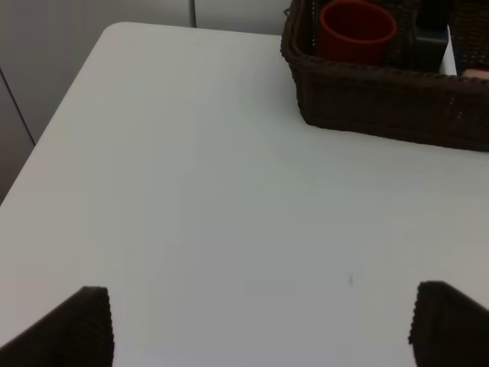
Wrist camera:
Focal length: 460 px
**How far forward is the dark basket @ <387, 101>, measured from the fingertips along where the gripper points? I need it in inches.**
14 inches

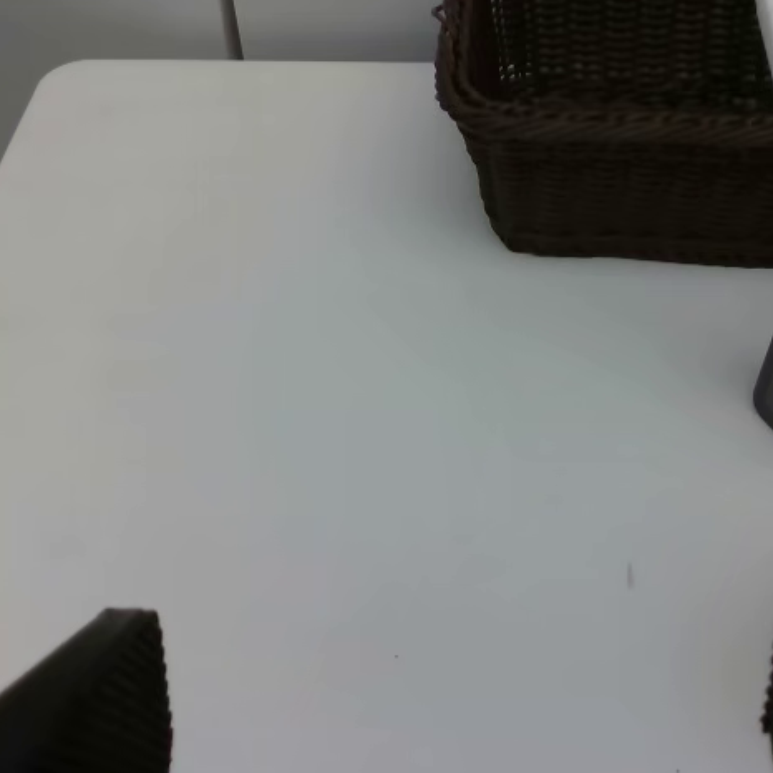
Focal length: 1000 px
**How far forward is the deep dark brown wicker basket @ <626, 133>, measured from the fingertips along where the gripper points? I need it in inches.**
15 inches

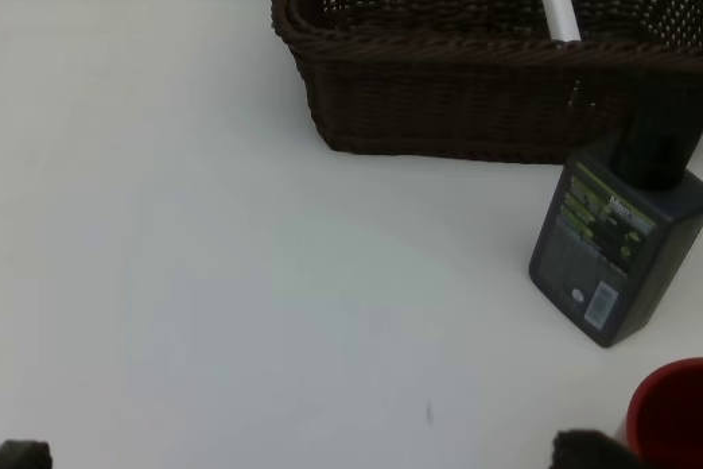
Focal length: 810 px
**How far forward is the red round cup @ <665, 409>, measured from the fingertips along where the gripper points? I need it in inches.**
8 inches

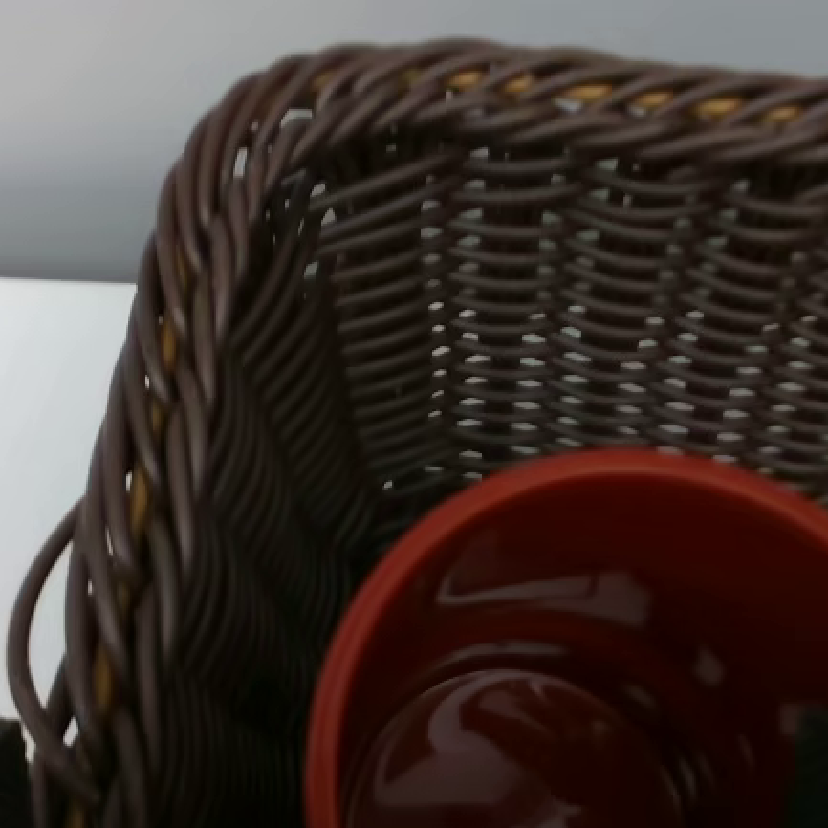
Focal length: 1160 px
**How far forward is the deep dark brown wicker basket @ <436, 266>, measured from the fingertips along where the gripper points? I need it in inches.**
4 inches

